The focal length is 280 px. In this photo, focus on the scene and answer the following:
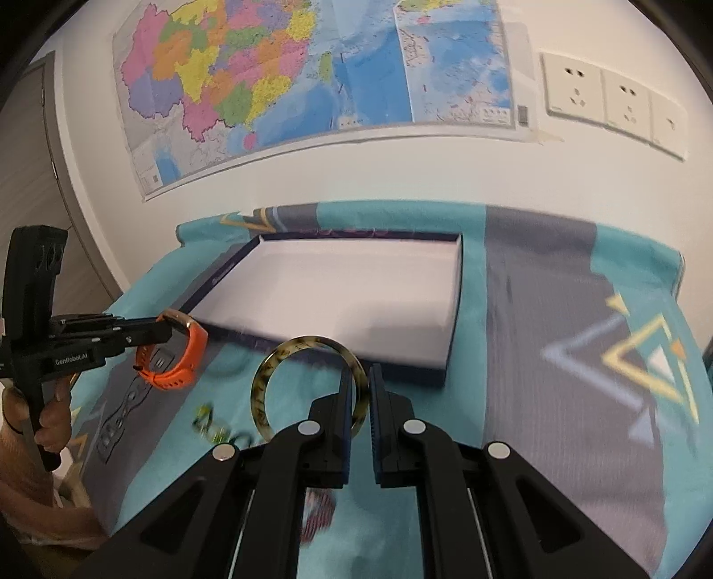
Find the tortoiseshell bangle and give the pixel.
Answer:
[308,388]

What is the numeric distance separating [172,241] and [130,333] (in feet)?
2.205

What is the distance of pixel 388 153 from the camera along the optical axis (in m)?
0.334

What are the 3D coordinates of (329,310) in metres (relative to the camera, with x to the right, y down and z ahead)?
(-0.030, 0.003, 0.276)

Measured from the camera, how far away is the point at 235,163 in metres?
0.424

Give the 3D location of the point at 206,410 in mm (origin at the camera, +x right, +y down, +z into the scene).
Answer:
(-133, 89, 200)

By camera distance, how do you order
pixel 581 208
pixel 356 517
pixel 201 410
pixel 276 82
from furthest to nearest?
pixel 276 82 > pixel 581 208 > pixel 201 410 > pixel 356 517

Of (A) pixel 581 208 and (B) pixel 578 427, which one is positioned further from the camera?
(A) pixel 581 208

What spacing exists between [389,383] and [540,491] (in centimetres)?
16.2

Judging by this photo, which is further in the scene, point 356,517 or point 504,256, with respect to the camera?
point 504,256

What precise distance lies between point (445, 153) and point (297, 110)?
0.227 m

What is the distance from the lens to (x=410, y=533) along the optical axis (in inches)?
4.56

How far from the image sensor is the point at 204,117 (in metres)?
0.367

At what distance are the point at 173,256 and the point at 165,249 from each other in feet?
0.920

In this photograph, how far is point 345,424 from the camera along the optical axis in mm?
79

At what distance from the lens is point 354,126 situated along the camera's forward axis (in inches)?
12.67

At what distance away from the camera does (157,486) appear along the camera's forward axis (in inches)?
5.69

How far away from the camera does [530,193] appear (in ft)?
0.951
